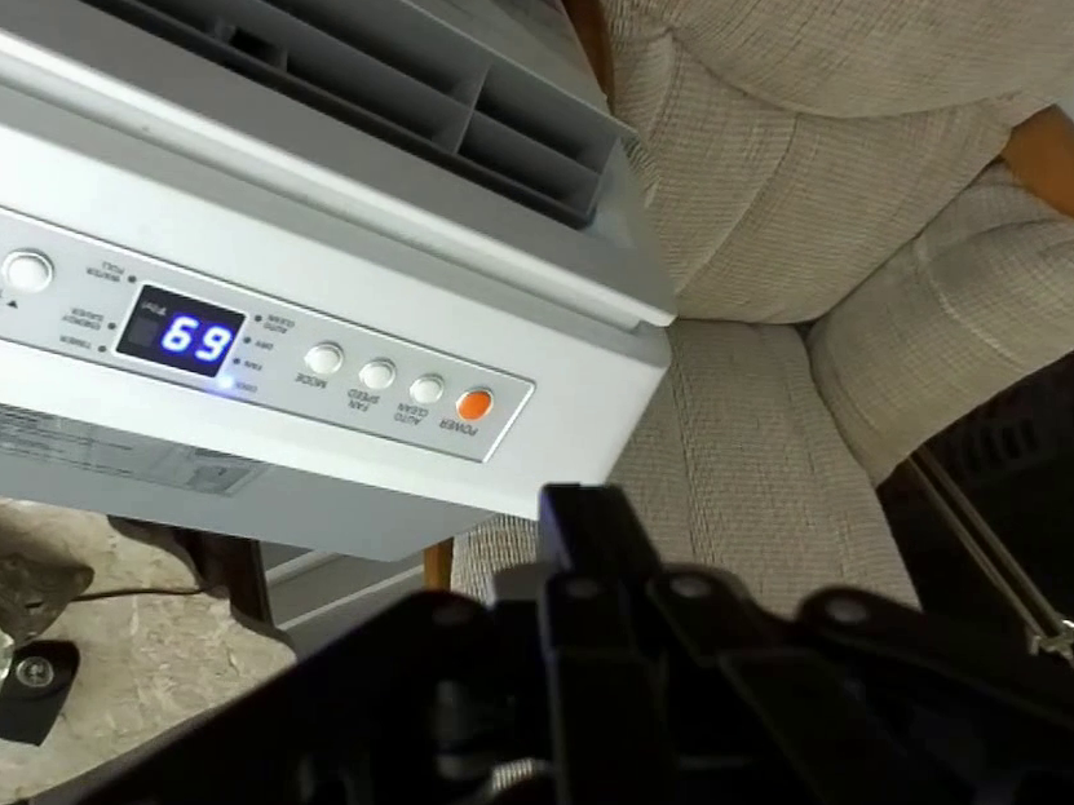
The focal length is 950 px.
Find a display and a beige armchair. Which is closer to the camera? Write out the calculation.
Display: at (184, 330), depth ~ 34.8 cm
Beige armchair: at (832, 78), depth ~ 76.3 cm
Comparison: 34.8 < 76.3
Closer to the camera: display
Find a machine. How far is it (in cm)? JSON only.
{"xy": [144, 235], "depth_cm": 32.2}
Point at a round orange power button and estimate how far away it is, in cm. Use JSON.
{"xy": [477, 401], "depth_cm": 41.7}
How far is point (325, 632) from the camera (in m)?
1.737
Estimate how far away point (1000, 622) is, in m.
1.133
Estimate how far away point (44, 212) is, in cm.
30.8
